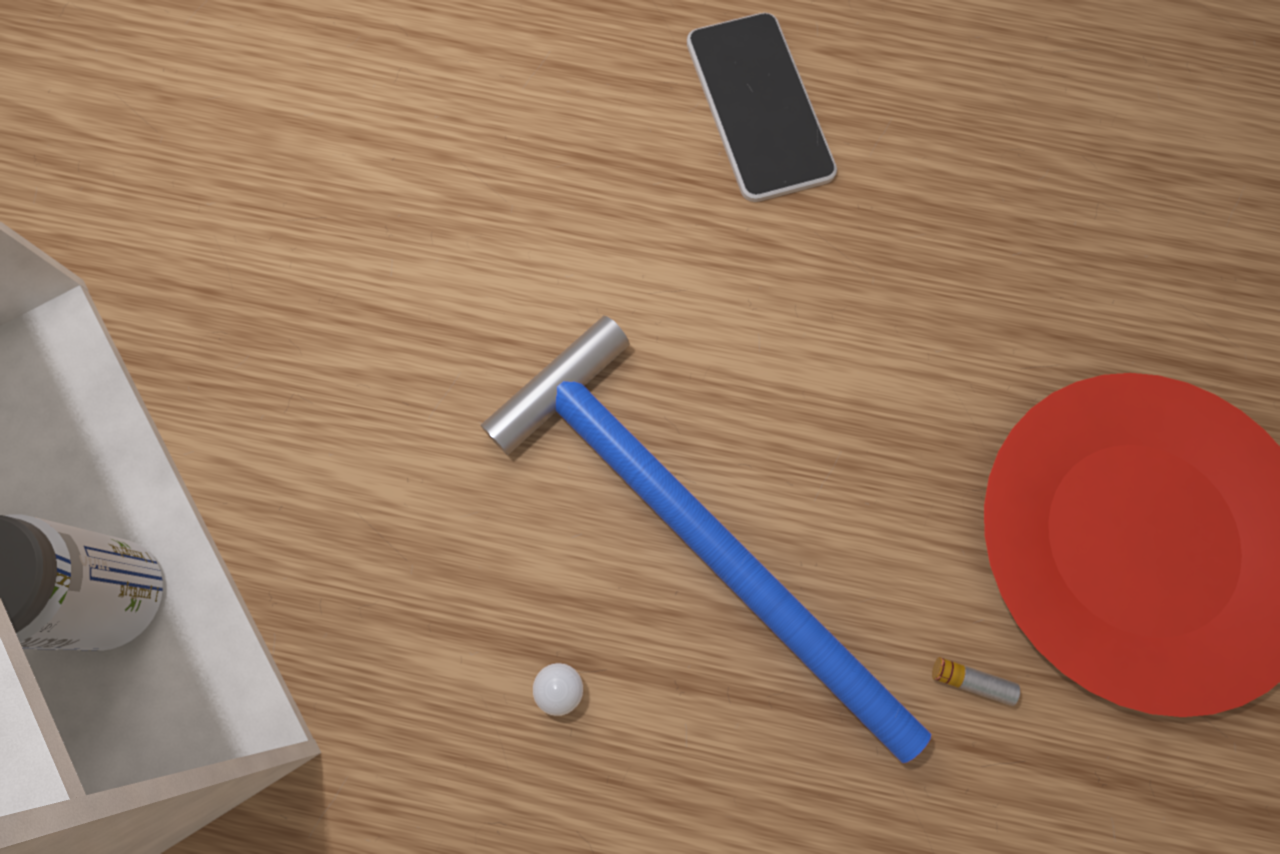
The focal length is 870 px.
Q: How far from the camera would you say the ball near (557, 689) is?
A: I'd estimate 51.1 cm.
Q: What's the depth to the plate near (1142, 542)?
A: The depth is 56.6 cm.
Q: Please tell me the depth of the battery near (976, 681) as seen from the camera.
A: Close to 53.2 cm.
Q: Give the depth of the surface at (576, 385) relative to the camera.
A: Depth: 56.7 cm.
Q: Please determine how far apart the plate near (1142, 542) and the ball near (557, 689) are.
A: Estimated: 38.7 cm.
